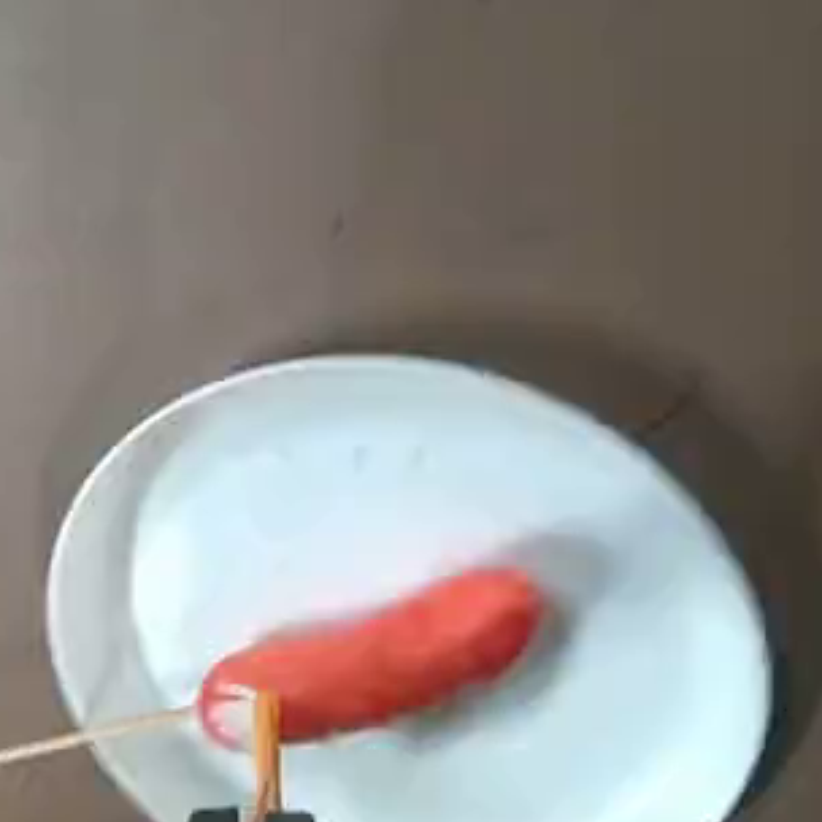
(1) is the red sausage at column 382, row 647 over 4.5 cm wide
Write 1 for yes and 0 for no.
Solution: 0
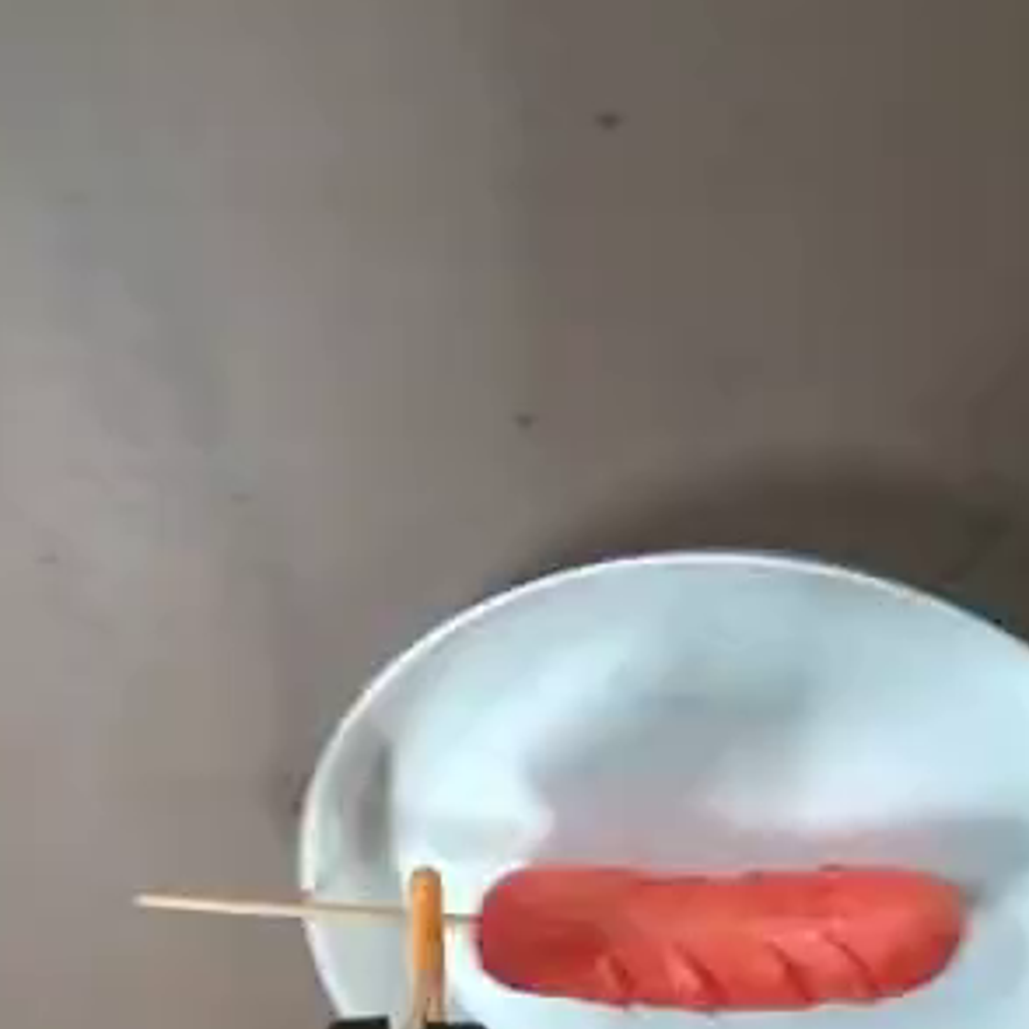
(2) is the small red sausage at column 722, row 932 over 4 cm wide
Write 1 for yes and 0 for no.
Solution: 0
